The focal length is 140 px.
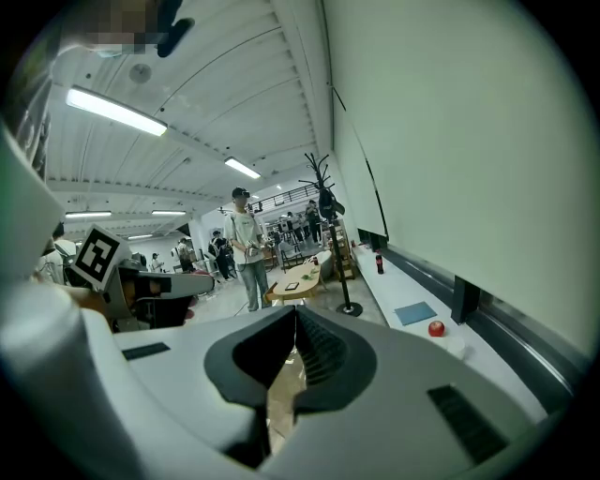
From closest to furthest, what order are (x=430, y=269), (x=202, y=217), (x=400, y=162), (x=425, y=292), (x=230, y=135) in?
(x=400, y=162) < (x=425, y=292) < (x=430, y=269) < (x=230, y=135) < (x=202, y=217)

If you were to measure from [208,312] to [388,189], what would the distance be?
3133mm

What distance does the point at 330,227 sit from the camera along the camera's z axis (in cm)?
138.4

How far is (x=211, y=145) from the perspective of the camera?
6.661 ft

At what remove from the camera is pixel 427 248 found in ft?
2.068

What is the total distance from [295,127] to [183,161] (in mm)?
2251

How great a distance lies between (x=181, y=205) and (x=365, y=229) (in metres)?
5.273

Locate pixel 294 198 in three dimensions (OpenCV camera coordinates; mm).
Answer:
(-190, -1341, 4744)

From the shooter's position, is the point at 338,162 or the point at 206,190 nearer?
the point at 338,162

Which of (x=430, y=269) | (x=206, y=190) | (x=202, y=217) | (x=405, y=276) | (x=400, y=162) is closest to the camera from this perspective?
(x=400, y=162)

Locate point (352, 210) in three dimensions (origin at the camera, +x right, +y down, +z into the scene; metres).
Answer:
(1.089, -0.575, 2.884)

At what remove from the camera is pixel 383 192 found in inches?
41.83

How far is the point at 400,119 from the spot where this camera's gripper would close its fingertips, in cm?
91.1

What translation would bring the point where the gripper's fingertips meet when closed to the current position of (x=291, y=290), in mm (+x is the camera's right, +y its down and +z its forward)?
(-87, 478, 1283)

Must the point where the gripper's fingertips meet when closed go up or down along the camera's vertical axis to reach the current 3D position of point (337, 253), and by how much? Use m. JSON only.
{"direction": "down", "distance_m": 0.107}

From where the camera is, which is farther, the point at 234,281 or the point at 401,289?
the point at 234,281

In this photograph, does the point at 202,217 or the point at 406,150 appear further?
the point at 202,217

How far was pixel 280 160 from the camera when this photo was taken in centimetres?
338.9

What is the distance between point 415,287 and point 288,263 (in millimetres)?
3141

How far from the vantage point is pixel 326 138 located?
7.920 feet

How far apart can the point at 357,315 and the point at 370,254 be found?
102.7 cm

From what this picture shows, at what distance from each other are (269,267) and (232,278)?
123.5cm

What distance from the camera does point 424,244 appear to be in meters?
0.649

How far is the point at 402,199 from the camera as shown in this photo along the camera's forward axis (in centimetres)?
78.6

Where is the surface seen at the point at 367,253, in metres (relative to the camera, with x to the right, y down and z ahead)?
(1.067, 0.256, 2.155)

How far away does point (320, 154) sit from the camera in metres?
3.140

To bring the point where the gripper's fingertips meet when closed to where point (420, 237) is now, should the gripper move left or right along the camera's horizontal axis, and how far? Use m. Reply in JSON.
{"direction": "right", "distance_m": 0.696}
